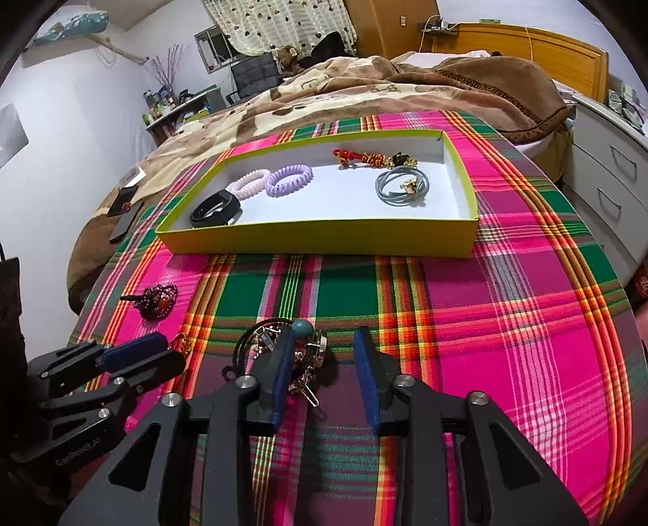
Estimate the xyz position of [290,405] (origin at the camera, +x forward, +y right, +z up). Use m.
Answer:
(0.116, -0.016, -0.070)

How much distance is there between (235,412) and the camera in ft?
0.206

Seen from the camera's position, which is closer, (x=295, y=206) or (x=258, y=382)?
(x=258, y=382)

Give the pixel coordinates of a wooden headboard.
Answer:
[567,48]

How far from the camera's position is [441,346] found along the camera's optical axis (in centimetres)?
11.6

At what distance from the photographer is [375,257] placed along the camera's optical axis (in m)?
0.165

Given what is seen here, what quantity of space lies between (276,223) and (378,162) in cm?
13.8

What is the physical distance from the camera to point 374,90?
2.430 feet

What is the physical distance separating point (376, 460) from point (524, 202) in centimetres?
22.6

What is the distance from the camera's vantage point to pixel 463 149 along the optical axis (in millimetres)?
236

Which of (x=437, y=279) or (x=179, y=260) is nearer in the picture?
(x=437, y=279)

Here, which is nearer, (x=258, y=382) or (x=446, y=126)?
(x=258, y=382)

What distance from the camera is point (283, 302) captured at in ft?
0.527

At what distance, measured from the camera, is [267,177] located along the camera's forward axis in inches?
10.57

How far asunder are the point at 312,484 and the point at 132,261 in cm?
32.6

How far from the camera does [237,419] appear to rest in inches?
2.35

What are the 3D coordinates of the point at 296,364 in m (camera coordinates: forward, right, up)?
(0.118, -0.013, -0.046)

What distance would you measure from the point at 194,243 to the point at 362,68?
1282 millimetres

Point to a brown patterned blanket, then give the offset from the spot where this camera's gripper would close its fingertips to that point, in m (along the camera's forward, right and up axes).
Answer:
[364,89], offset (0.644, 0.164, 0.748)
